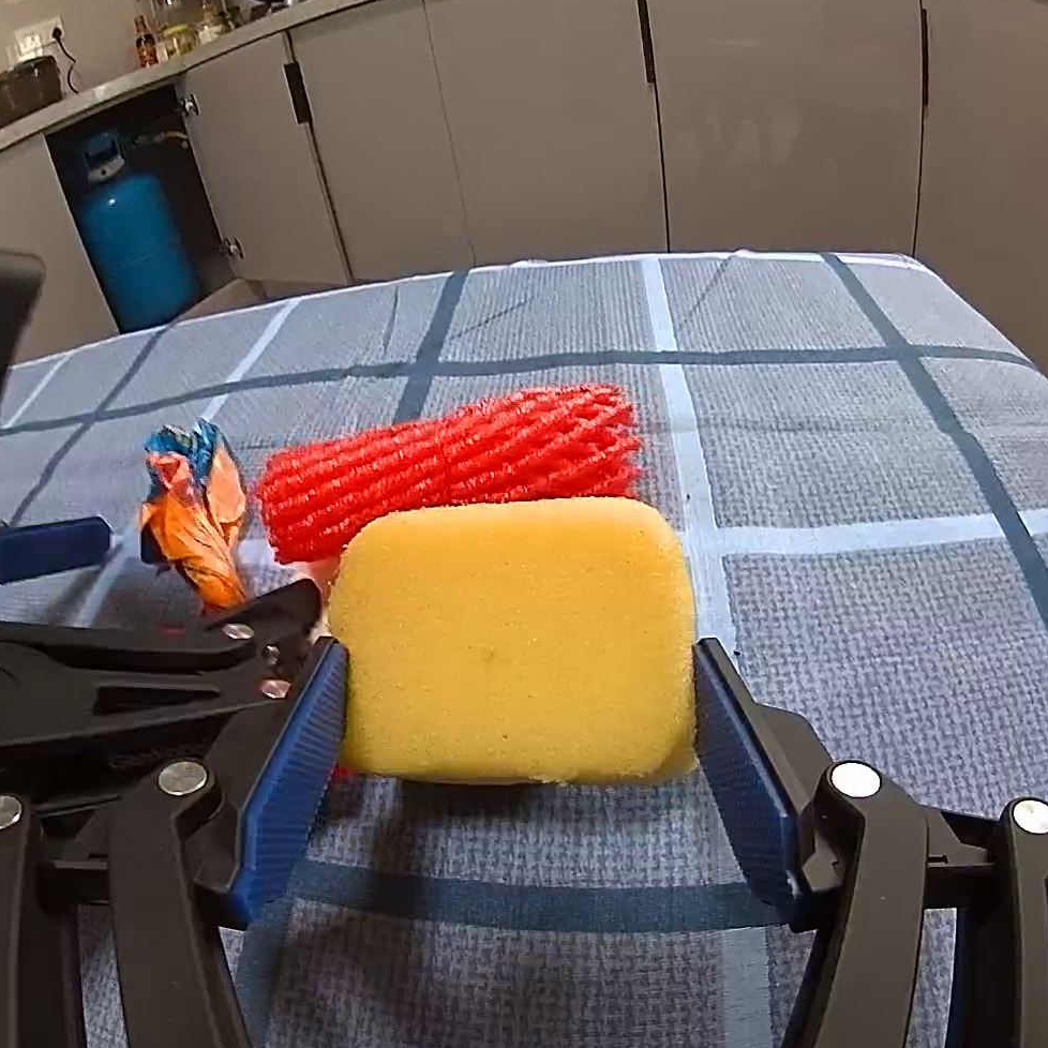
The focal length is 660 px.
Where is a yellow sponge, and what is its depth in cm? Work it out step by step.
Location: (513, 640)
Edges: (511, 504), (511, 780)
Size in the image = 780 − 504 = 276 px
Real size ≈ 5.1 cm
Distance from the camera = focal length × real size / size in the image = 660 × 5.1 / 276 = 12.2 cm
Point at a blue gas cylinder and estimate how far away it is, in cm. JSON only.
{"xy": [133, 243], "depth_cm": 149.7}
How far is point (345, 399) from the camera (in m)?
0.275
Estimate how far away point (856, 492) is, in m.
0.193
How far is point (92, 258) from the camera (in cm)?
145.6
